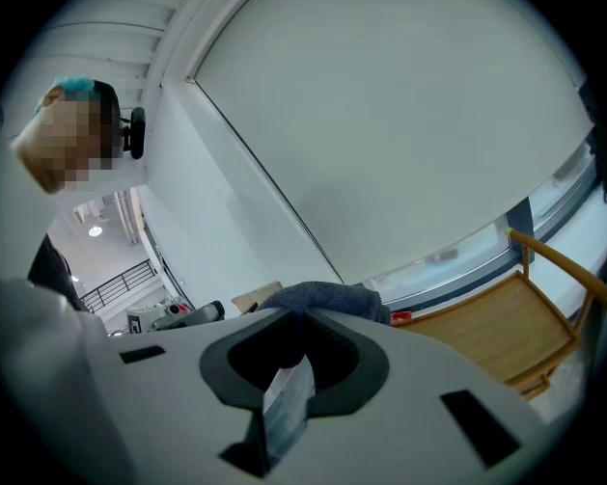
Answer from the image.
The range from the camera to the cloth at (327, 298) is 10.5 cm.
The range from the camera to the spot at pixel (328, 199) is 56.8 cm.
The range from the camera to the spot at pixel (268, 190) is 64.9 cm.
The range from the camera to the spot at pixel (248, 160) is 63.7 cm.
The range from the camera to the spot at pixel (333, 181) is 52.9 cm.
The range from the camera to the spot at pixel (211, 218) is 64.7 cm.
